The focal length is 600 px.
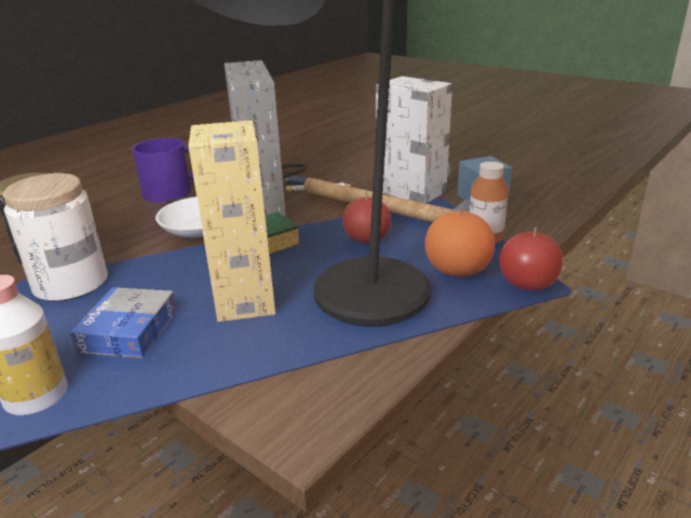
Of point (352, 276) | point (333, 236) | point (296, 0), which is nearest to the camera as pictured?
point (296, 0)

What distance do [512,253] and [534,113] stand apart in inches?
31.03

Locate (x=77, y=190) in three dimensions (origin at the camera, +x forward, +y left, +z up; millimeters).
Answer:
(683, 309, 79)

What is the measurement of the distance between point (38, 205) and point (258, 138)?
0.956 feet

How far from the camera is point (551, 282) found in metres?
0.678

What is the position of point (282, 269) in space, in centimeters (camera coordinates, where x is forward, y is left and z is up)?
(76.6, 8.1, -1.3)

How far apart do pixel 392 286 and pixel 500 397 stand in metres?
1.091

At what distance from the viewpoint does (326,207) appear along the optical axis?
3.072 feet

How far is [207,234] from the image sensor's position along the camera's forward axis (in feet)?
2.013

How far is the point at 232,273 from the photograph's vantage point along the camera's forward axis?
640mm

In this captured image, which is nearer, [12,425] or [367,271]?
[12,425]

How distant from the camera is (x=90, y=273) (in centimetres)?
71.5

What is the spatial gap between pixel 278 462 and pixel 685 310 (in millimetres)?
1908

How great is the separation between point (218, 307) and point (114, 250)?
0.260 m

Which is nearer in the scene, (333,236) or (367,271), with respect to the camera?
(367,271)

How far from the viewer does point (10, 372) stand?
52.2 cm

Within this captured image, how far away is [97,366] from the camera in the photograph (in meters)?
0.604

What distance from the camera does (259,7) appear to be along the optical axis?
41.1 cm

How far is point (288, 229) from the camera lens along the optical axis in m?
0.803

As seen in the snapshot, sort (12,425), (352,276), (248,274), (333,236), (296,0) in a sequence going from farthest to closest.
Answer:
(333,236) > (352,276) > (248,274) > (12,425) > (296,0)

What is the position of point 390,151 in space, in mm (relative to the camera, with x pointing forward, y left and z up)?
(930, -70, 168)

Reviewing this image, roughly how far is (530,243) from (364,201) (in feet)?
0.753
